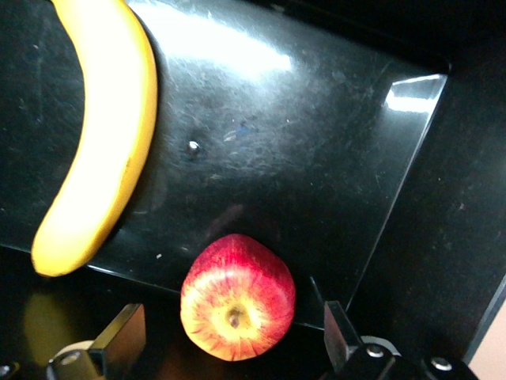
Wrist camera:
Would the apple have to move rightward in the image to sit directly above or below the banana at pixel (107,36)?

no

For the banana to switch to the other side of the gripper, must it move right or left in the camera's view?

right

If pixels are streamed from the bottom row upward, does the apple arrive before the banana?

yes

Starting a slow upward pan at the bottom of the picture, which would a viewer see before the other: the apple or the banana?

the apple

